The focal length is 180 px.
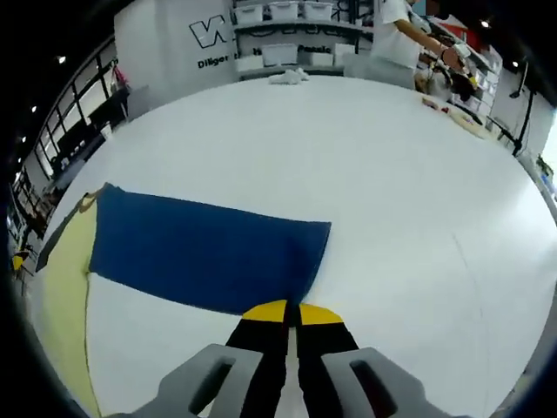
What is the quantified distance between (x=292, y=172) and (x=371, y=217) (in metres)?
0.10

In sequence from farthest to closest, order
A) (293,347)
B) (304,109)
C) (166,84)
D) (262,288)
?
(166,84)
(304,109)
(262,288)
(293,347)

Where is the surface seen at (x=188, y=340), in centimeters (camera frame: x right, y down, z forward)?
(-7.9, 9.6, 10.4)

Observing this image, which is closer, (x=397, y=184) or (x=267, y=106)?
(x=397, y=184)

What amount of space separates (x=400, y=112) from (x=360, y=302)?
0.50m

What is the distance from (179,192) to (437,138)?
508mm

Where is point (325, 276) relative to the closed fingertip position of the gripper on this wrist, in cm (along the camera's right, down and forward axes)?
(1.7, -1.0, 0.8)

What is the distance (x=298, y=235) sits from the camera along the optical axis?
14.9 cm

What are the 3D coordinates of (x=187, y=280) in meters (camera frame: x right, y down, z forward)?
(-0.084, 0.052, 0.130)

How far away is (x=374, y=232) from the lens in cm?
15.7

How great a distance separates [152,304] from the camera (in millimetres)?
121

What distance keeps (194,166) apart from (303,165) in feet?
0.52

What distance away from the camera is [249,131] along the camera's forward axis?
0.29 metres

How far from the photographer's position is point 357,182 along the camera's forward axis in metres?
0.20

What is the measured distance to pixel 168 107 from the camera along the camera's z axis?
596 millimetres

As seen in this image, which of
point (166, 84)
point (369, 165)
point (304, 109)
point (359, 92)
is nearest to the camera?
point (369, 165)

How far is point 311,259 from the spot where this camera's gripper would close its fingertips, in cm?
2.6

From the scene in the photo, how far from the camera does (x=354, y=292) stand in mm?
127

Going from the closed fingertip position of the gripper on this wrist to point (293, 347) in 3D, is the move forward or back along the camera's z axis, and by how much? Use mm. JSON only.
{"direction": "back", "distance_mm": 26}

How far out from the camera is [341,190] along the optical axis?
0.19m

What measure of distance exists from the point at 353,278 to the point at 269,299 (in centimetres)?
6.7

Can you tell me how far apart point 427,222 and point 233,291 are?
201 mm

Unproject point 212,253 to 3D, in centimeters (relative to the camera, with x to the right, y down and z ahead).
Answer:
(-6.4, 3.0, 14.3)

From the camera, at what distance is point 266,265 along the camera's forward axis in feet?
0.44

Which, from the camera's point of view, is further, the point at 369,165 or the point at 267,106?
the point at 267,106

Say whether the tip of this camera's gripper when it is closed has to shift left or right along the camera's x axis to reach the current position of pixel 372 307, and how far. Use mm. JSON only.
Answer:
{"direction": "right", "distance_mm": 51}

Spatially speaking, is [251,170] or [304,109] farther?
[304,109]
